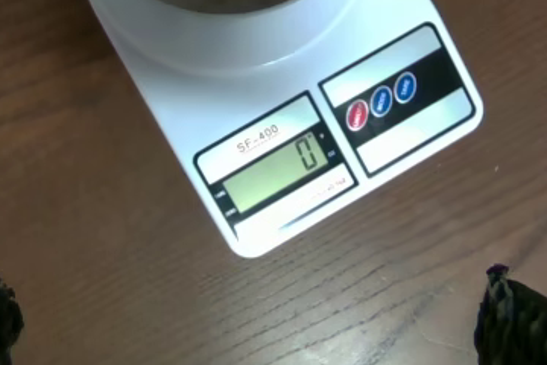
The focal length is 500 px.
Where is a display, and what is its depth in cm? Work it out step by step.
Pixel: (298, 157)
Edges: (231, 197), (320, 146)
Size in pixels = √((320 - 231)² + (197 - 146)²) = 103 px
Real size ≈ 5.2 cm
Depth = focal length × real size / size in pixels = 500 × 5.2 / 103 = 25.2 cm
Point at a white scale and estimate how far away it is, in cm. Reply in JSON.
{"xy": [309, 95], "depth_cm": 25.0}
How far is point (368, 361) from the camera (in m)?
0.266
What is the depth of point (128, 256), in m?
0.264
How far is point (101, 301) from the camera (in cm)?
26.3
